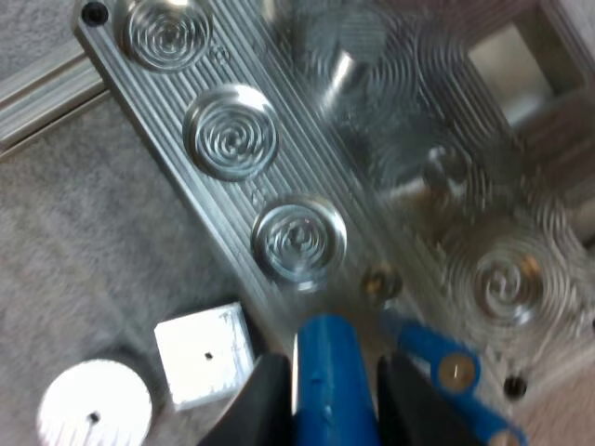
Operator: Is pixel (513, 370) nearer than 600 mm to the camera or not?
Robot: yep
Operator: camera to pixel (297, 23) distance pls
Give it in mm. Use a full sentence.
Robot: The camera sees pixel (297, 23) at a depth of 237 mm.
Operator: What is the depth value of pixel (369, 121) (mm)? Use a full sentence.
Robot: Relative to the camera, pixel (369, 121) sits at a depth of 239 mm.
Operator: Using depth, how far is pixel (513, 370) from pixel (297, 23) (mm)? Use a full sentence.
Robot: Pixel (513, 370) and pixel (297, 23) sit about 173 mm from each other.
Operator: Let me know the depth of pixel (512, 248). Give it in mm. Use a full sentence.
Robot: The scene depth at pixel (512, 248) is 244 mm.
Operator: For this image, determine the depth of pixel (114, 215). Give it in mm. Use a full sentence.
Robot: Pixel (114, 215) appears at a camera distance of 286 mm.
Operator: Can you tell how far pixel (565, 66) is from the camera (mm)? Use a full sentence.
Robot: In camera coordinates, pixel (565, 66) has a depth of 251 mm.
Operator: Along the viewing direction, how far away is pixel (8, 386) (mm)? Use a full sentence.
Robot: Seen from the camera, pixel (8, 386) lies at a depth of 280 mm.
